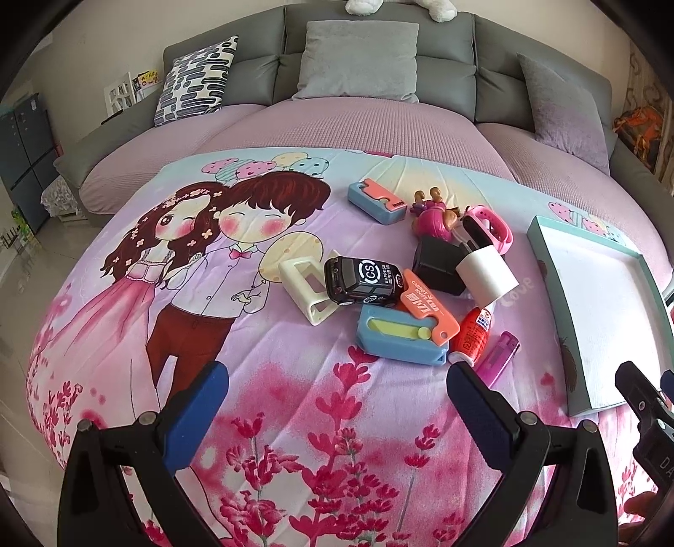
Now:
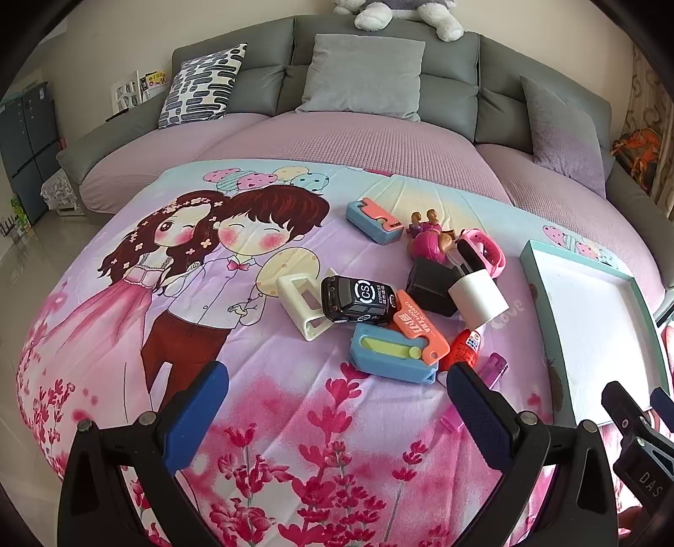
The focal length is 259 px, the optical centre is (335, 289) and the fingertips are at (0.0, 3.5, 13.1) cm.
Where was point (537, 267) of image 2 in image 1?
[545, 243]
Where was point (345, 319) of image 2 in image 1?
[351, 301]
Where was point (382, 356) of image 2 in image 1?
[390, 338]
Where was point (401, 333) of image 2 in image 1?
[409, 313]
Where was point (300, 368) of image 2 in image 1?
[307, 354]
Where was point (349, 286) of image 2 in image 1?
[353, 267]
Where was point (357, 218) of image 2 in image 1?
[359, 199]
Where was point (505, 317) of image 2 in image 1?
[515, 294]
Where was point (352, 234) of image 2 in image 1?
[354, 215]
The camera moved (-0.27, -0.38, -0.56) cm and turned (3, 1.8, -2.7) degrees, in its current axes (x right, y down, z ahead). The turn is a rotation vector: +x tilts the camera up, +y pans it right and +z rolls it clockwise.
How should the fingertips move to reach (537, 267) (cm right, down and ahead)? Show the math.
In image 1: (545, 243)
Lens distortion: too large to triangulate
Depth by eye ≈ 22.5 cm
Right of the camera ≈ 22.6 cm
Down from the camera ≈ -2.5 cm
Offset = (right, down, depth) - fingertips = (22.6, -2.5, 22.5) - (0.0, 3.5, 13.1) = (22.6, -6.0, 9.4) cm
Between the fingers? no
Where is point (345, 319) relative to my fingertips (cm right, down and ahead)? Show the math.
In image 1: (351, 301)
Lens distortion: small
Without the rotation = (351, 301) rotated by (-3, -1.8, 2.7) degrees = (342, 315)
Parallax in y = 315 - 319 = -4 px, too small to triangulate
Depth by eye ≈ 19.2 cm
Right of the camera = (x - centre x) * depth / focal length = (345 - 335) * 19.2 / 259 = 0.7 cm
Down from the camera = (y - centre y) * depth / focal length = (319 - 289) * 19.2 / 259 = 2.2 cm
Offset = (right, down, depth) - fingertips = (0.7, 2.2, 19.2) - (0.0, 3.5, 13.1) = (0.7, -1.3, 6.1) cm
Between the fingers? no
